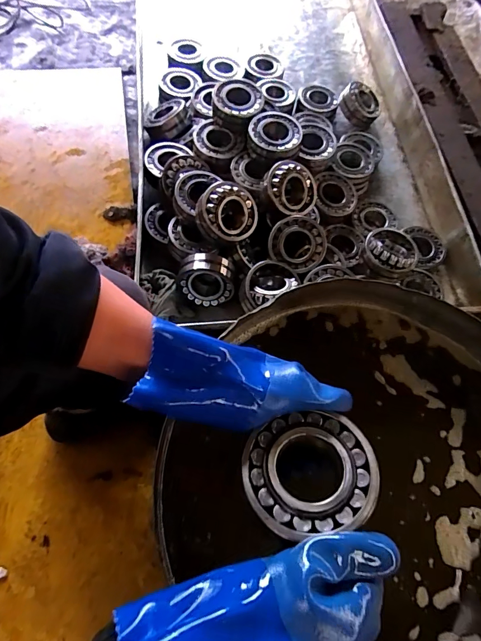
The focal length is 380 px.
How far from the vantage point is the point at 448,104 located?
1.025 meters

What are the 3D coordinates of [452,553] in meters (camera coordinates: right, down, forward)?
(0.265, 0.292, 0.476)

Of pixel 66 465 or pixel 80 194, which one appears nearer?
pixel 66 465

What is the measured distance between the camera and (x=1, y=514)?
65.5 centimetres

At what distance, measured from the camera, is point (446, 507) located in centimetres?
49.8

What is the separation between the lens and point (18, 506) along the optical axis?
2.246 ft

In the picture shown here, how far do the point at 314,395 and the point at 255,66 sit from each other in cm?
93.6

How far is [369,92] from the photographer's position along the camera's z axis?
0.906 meters

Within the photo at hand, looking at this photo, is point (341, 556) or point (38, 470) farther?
point (38, 470)

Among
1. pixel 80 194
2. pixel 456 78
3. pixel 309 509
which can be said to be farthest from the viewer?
pixel 456 78

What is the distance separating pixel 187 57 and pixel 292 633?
110.7 centimetres

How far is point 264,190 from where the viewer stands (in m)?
0.723

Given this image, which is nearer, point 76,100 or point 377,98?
point 377,98

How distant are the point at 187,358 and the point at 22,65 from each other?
124.0cm

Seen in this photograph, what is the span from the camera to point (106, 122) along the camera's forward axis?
40.85 inches

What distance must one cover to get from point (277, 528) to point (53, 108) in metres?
1.202

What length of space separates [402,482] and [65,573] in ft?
1.891

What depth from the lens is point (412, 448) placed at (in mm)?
530

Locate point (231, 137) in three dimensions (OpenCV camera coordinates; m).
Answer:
(-0.018, -0.371, 0.769)

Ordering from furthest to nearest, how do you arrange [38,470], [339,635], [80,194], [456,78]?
1. [456,78]
2. [80,194]
3. [38,470]
4. [339,635]

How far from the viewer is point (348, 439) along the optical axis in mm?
333

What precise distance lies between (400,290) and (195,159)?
455mm

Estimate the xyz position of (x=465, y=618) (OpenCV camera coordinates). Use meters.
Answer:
(0.266, 0.353, 0.449)
